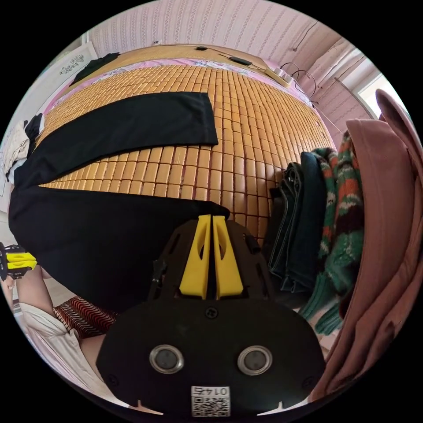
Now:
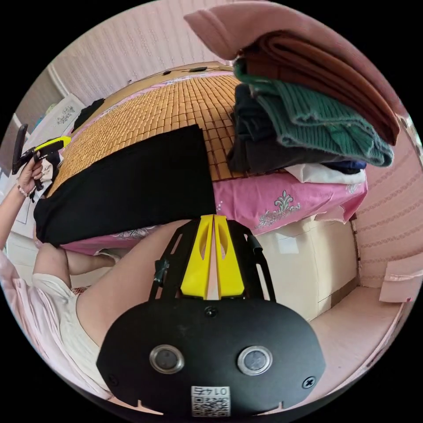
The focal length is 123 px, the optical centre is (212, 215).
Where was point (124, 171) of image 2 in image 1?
[104, 239]
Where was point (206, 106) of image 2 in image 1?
[242, 146]
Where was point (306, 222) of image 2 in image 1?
hidden
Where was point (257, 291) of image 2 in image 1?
on the gripper
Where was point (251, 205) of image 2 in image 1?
hidden
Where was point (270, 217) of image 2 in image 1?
hidden
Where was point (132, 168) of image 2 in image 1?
[117, 242]
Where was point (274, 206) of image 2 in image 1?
hidden
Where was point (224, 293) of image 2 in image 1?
on the gripper
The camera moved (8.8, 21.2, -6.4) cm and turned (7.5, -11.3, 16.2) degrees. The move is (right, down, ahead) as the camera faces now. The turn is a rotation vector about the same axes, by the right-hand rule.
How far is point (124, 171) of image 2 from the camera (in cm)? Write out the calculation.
Match in image 1: (104, 239)
Lens distortion: too large to triangulate
Depth ≈ 24.2 cm
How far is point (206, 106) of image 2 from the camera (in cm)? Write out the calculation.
Match in image 1: (242, 146)
Lens distortion: too large to triangulate
Depth ≈ 29.9 cm
